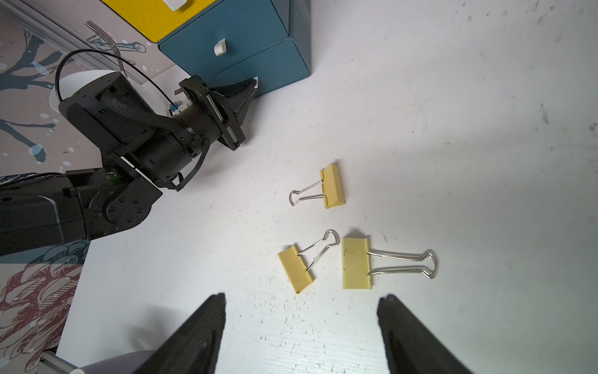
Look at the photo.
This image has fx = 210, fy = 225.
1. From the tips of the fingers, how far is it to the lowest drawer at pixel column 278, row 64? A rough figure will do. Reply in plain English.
Something like 34 cm.
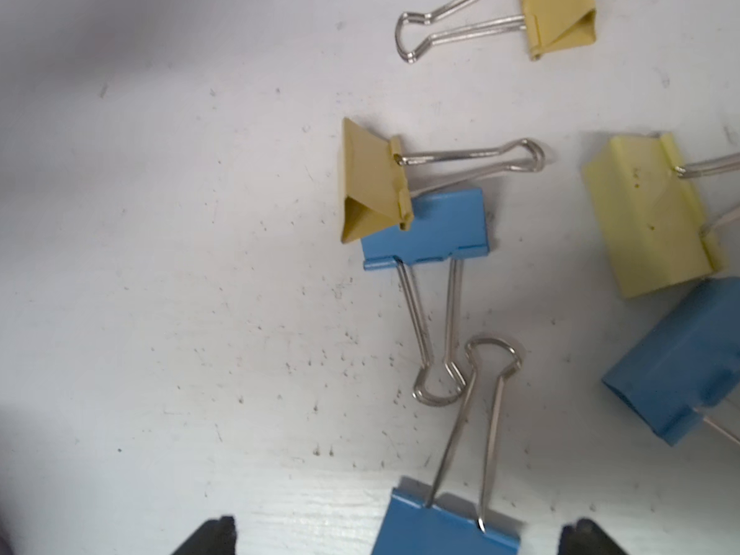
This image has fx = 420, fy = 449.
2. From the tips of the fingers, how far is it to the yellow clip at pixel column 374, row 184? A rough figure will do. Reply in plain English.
Something like 11 cm.
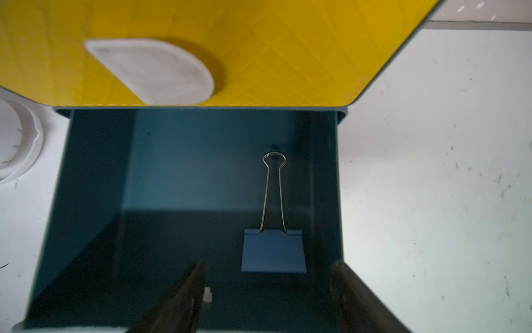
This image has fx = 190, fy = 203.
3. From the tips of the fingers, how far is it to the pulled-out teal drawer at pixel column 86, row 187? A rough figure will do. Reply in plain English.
Something like 14 cm.
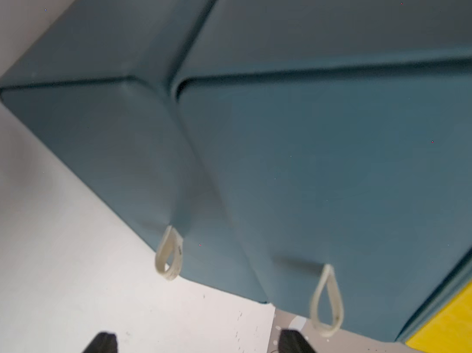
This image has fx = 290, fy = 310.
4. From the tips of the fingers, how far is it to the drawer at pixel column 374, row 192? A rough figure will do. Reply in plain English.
Something like 7 cm.
